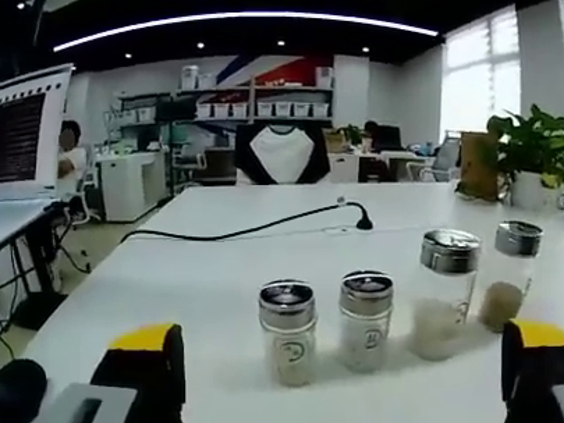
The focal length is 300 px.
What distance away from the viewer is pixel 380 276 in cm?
23.4

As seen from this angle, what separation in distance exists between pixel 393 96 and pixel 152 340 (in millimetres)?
5813

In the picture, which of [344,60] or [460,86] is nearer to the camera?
[460,86]

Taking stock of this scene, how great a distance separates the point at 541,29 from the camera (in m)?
1.52

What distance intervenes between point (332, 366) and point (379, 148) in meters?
3.25

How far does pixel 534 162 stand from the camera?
0.68 metres

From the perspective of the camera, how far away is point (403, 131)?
16.364 feet

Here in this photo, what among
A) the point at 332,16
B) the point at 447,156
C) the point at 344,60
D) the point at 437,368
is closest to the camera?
the point at 437,368

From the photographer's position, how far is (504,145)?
0.76 m

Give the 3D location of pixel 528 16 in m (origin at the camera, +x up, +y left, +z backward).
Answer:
(1.996, -2.331, -1.618)

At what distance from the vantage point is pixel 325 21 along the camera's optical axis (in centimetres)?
409.8

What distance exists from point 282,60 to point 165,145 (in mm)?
2682

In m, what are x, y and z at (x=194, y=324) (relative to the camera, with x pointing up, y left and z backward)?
(-0.130, 0.107, -0.314)

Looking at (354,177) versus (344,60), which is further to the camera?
(344,60)

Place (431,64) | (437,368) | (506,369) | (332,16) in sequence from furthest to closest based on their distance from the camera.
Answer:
(431,64) → (332,16) → (437,368) → (506,369)

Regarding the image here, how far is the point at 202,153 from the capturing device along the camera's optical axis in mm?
4922

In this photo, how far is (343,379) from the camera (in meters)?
0.23

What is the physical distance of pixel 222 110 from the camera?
494.3cm

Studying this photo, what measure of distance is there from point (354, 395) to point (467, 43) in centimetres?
427.9

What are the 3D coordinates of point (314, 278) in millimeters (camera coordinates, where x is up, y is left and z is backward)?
(-99, -45, -420)

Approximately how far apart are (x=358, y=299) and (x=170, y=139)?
12.709ft

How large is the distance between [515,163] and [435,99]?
3796 mm

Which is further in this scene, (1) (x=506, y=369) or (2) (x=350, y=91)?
(2) (x=350, y=91)
